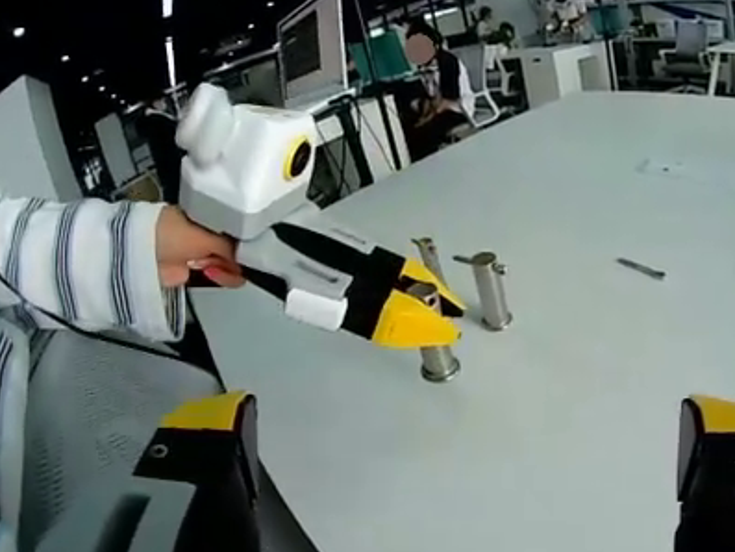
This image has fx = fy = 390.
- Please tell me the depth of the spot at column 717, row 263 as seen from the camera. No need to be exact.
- about 249 millimeters
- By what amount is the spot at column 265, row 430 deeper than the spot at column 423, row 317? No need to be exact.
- about 90 millimeters
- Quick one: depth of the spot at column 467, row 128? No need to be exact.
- about 2432 millimeters
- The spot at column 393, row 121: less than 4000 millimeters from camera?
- yes
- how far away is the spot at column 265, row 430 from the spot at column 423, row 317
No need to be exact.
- about 181 millimeters
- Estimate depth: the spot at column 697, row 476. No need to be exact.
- about 56 millimeters
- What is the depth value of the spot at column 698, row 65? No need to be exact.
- about 2737 millimeters
